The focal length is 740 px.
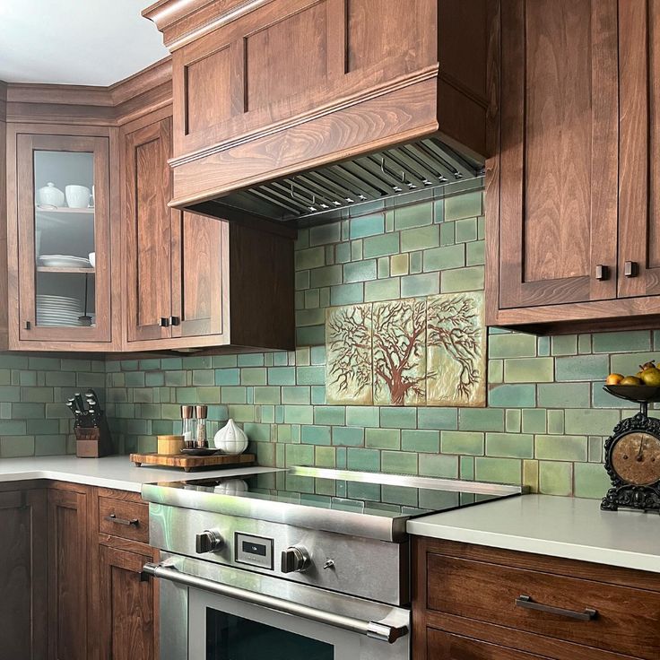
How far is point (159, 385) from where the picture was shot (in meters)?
3.43

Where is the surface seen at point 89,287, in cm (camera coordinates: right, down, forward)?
(-105, -19, 324)

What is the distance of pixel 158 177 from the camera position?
3.01 meters

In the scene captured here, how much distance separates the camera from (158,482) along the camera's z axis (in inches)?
92.1

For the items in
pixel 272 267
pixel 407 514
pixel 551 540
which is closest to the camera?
pixel 551 540

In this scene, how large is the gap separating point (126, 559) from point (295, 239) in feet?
4.24

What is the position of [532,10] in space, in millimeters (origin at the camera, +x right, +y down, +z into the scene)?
(499, -788, 1824)

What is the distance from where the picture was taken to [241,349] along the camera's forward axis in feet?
9.52

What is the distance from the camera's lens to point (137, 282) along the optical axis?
3082mm

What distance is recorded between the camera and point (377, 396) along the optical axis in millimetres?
2490

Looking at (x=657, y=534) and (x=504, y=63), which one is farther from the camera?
(x=504, y=63)

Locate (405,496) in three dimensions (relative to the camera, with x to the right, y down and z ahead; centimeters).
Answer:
(21, 45, 202)

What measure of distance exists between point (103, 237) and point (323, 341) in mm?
1175

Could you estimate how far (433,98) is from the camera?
1762 mm

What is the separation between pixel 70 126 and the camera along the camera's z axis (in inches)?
128

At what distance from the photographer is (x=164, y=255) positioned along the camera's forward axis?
2.94 metres

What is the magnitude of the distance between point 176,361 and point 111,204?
0.75m

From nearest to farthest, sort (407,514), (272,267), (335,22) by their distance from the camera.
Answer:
(407,514), (335,22), (272,267)

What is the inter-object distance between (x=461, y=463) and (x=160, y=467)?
123 centimetres

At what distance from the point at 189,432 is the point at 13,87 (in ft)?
5.66

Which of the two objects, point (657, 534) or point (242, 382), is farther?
point (242, 382)

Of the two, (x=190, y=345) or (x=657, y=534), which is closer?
(x=657, y=534)

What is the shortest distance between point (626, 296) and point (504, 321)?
0.30 metres
